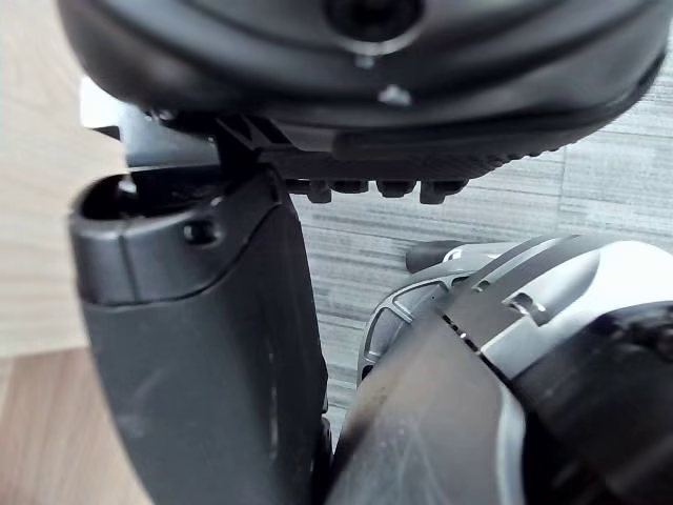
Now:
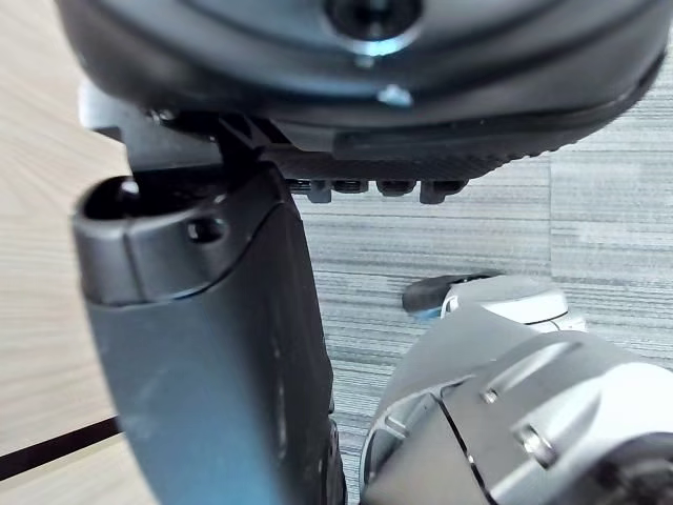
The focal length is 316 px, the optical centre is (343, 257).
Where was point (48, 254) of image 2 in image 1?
[61, 154]
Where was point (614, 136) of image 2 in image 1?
[632, 119]
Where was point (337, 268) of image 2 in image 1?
[342, 227]
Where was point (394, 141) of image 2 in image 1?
on the gripper
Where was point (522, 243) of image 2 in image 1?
[530, 216]
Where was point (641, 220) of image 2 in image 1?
[649, 204]
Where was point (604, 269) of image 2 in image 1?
hidden
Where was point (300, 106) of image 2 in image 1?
on the gripper
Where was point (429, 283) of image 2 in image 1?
[434, 244]
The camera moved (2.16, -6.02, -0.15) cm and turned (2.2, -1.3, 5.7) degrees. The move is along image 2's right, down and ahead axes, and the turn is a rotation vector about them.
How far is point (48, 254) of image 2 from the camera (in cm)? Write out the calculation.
In image 1: (61, 154)
Lens distortion: small
Corrected for the turn = (61, 154) rotated by (-2.2, 1.3, -5.7) degrees = (68, 196)
Parallax in y = 196 − 254 = -58 px
Pixels from centre = 196 − 257 = -61 px
Depth = (focal length × move down − pixels from centre × move ahead) ÷ parallax = (316 × (-6.02) − (-61) × (-0.15)) ÷ (-58) = (-1902.32 − 9.15) ÷ (-58) = -1911.47 ÷ (-58) = 33.0 cm
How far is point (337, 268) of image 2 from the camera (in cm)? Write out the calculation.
In image 1: (342, 227)
Lens distortion: small
Corrected for the turn = (342, 227) rotated by (-2.2, 1.3, -5.7) degrees = (347, 239)
Parallax in y = 239 − 268 = -29 px
Pixels from centre = 239 − 257 = -18 px
Depth = (focal length × move down − pixels from centre × move ahead) ÷ parallax = (316 × (-6.02) − (-18) × (-0.15)) ÷ (-29) = (-1902.32 − 2.7) ÷ (-29) = -1905.02 ÷ (-29) = 65.7 cm
